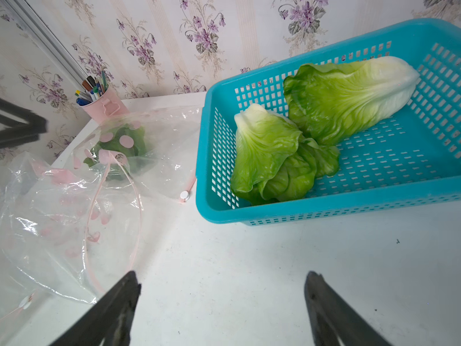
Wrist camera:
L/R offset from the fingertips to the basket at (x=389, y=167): Right: 10in
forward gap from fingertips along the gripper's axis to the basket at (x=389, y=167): 8in
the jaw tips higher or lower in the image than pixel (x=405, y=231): Lower
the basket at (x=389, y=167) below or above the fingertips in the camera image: Above
